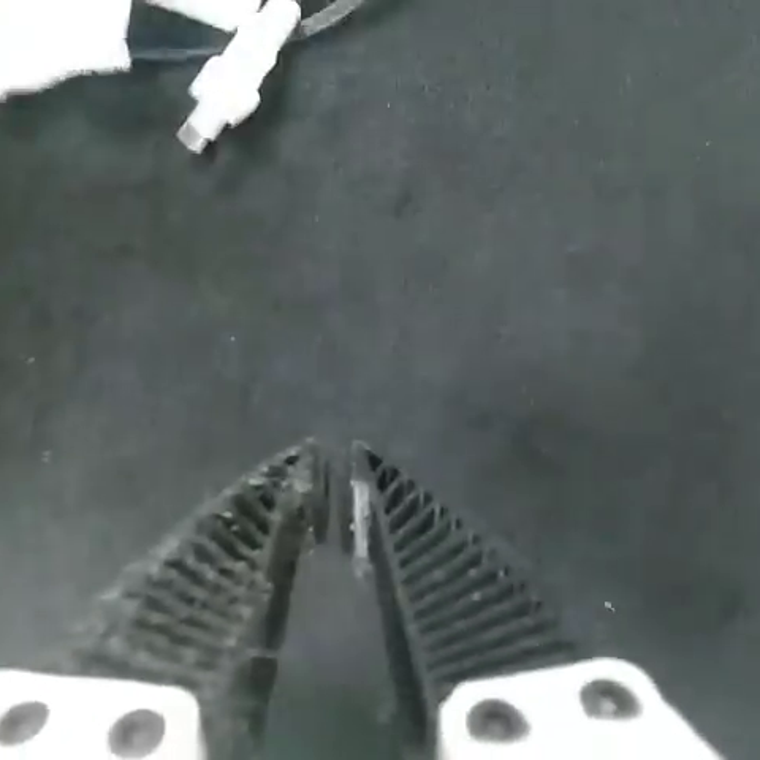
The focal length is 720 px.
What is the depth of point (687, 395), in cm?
24.8
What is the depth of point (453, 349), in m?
0.231
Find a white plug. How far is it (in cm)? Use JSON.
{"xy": [225, 87], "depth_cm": 20.7}
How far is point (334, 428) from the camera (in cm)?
22.2
